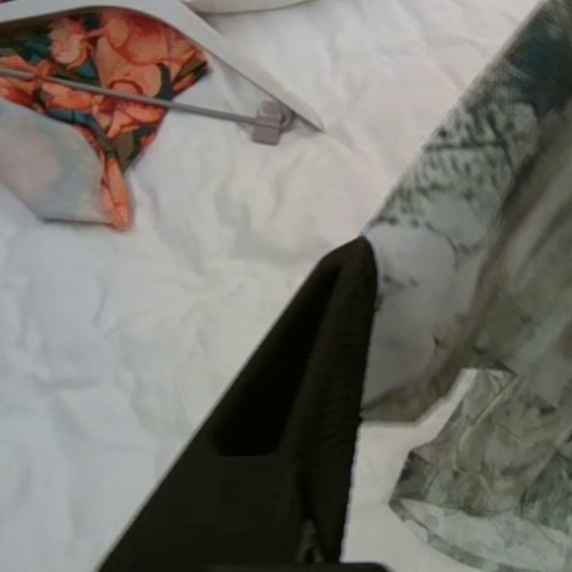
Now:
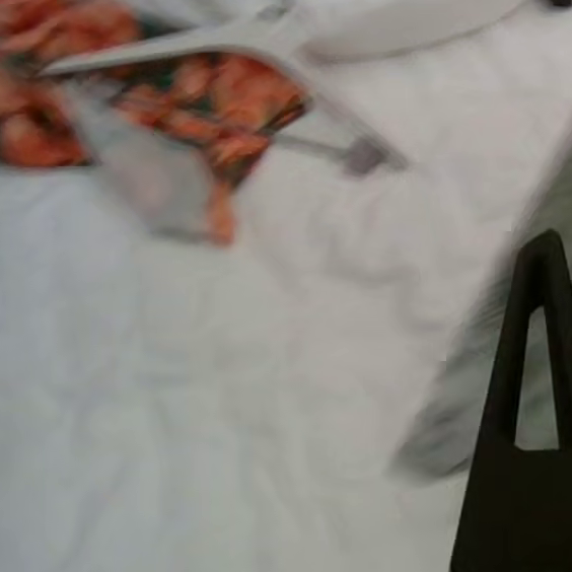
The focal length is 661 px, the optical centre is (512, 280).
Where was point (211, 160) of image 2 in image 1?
[99, 135]
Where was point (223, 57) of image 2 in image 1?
[101, 18]
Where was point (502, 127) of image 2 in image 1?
[421, 81]
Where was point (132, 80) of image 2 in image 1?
out of view
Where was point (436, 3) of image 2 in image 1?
out of view
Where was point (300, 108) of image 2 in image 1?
[198, 70]
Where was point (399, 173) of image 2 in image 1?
[312, 137]
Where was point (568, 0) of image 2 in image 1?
out of view
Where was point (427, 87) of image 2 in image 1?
[338, 40]
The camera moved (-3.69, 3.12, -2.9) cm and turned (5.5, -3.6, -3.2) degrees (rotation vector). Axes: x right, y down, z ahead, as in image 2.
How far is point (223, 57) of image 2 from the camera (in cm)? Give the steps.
In image 1: (101, 18)
Lens distortion: small
Without the rotation = (101, 18) rotated by (-5.5, 3.6, 3.2) degrees = (181, 77)
Disparity in x = 181 - 223 = -42 px
Pixels from centre = 181 - 512 = -331 px
Depth = (focal length * move right - pixels from centre * move ahead) / disparity = (661 * (-3.69) - (-331) * (-2.9)) / (-42) = (-2439.09 - 959.9) / (-42) = -3398.99 / (-42) = 80.9 cm
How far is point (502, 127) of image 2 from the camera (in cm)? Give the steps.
In image 1: (421, 81)
Lens distortion: small
Without the rotation = (421, 81) rotated by (-5.5, 3.6, 3.2) degrees = (474, 146)
Disparity in x = 474 - 502 = -28 px
Pixels from centre = 474 - 512 = -38 px
Depth = (focal length * move right - pixels from centre * move ahead) / disparity = (661 * (-3.69) - (-38) * (-2.9)) / (-28) = (-2439.09 - 110.2) / (-28) = -2549.29 / (-28) = 91.0 cm
